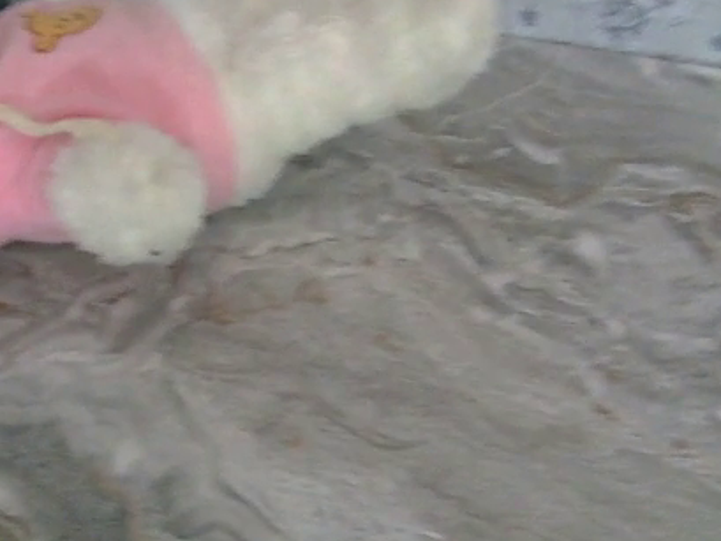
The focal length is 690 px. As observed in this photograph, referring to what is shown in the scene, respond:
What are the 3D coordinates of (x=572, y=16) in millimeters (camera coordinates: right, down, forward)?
(128, -154, 436)

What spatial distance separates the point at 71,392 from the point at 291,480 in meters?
0.102

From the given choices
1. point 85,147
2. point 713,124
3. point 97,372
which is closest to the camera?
point 85,147

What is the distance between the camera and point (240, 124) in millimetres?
292

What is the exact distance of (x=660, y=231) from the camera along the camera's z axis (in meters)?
0.356

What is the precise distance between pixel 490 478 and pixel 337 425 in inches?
2.56

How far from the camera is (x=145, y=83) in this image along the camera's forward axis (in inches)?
11.08

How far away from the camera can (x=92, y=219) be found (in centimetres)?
24.4

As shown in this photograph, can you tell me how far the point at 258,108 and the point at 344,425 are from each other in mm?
136

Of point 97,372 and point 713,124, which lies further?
point 713,124

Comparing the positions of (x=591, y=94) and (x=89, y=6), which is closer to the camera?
(x=89, y=6)

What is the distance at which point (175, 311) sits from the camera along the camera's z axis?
0.312 meters

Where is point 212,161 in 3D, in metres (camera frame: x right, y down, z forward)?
(-0.062, -0.045, 0.292)

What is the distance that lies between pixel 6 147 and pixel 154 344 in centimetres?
9.9

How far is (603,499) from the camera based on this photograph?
0.268m

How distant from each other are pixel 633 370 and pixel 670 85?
0.209 metres

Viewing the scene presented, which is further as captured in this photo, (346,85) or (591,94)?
(591,94)

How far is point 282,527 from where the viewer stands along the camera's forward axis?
25.4cm

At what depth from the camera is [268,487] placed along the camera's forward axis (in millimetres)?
264

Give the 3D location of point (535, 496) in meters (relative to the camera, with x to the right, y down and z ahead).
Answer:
(0.069, 0.089, 0.268)

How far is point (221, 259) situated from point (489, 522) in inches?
6.70

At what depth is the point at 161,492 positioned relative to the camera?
0.853 ft

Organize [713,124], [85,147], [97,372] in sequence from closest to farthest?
1. [85,147]
2. [97,372]
3. [713,124]
